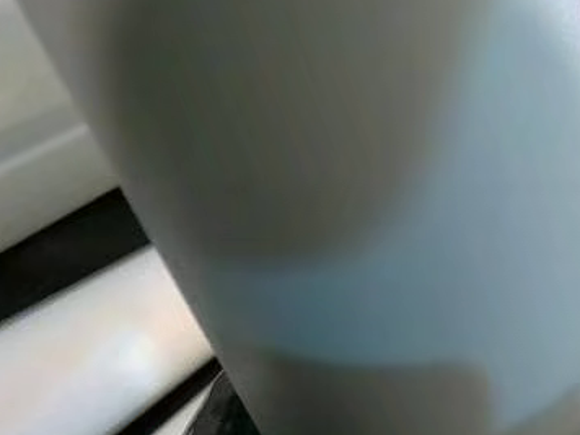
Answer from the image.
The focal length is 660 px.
How far does the spot at (530, 391) lie from the point of view of this shot?
=> approx. 5.3 cm
Determine whether the spot at (417, 139) is positioned at a distance of less than 3 cm from the camera.
=> no
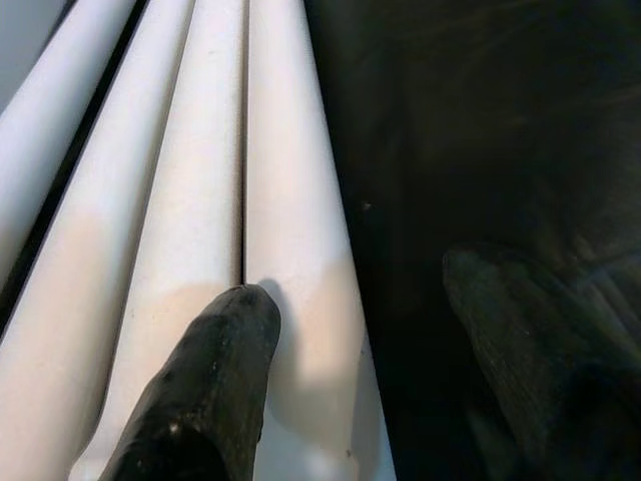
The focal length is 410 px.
How far does the spot at (82, 325) lie from the point of view of this shot?
=> approx. 12.3 cm
Determine whether the spot at (164, 104) is positioned at a distance of less than 10 cm from the camera.
=> no
